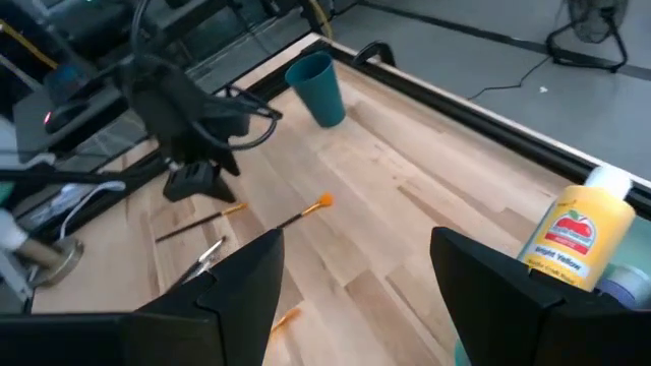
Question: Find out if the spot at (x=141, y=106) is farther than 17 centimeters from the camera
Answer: yes

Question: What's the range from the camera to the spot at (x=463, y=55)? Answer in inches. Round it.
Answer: That's 79 inches.

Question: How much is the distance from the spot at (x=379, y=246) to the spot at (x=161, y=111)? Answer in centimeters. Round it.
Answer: Looks like 28 centimeters.

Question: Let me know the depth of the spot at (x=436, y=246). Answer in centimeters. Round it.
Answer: I'd estimate 10 centimeters.

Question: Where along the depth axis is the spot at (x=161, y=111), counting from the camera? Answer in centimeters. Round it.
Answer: The depth is 31 centimeters.

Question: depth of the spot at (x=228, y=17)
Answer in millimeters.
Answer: Depth: 3473 millimeters.

